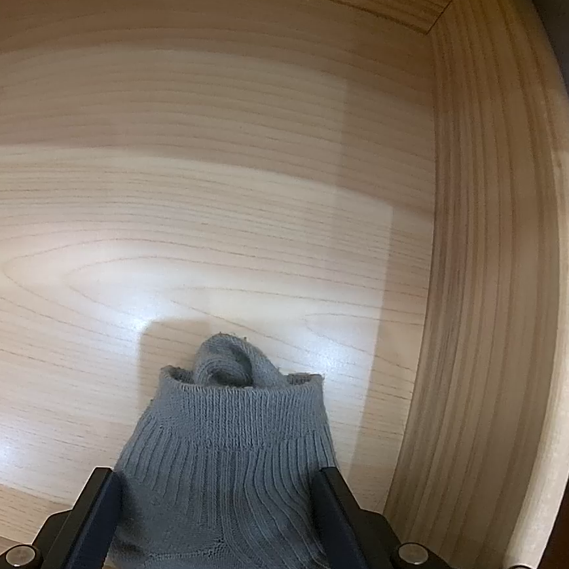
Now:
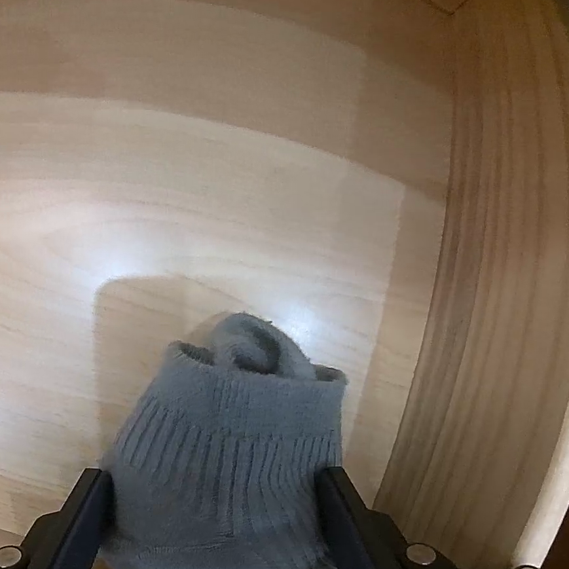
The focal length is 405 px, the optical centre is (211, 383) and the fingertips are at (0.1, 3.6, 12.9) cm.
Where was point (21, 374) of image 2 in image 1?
[47, 400]
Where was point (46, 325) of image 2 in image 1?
[67, 355]
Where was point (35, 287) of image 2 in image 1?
[56, 321]
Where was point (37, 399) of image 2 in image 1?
[62, 422]
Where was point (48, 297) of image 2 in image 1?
[69, 330]
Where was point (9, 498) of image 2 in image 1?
[37, 515]
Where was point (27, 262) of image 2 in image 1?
[49, 298]
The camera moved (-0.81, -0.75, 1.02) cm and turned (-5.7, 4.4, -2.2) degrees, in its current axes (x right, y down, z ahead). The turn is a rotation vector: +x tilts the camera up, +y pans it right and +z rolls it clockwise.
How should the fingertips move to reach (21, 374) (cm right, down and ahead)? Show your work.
In image 1: (47, 400)
Lens distortion: too large to triangulate
Depth ≈ 14.3 cm
Right of the camera ≈ -7.3 cm
Down from the camera ≈ -0.3 cm
From the fingertips = (right, down, depth) − fingertips = (-7.3, -0.3, 14.3) − (0.1, 3.6, 12.9) = (-7.4, -3.9, 1.4) cm
Is that point where the fingertips would close? no
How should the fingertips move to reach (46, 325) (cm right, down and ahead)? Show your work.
In image 1: (67, 355)
Lens distortion: too large to triangulate
Depth ≈ 13.9 cm
Right of the camera ≈ -6.1 cm
Down from the camera ≈ -2.1 cm
From the fingertips = (right, down, depth) − fingertips = (-6.1, -2.1, 13.9) − (0.1, 3.6, 12.9) = (-6.2, -5.7, 1.0) cm
Is that point where the fingertips would close? no
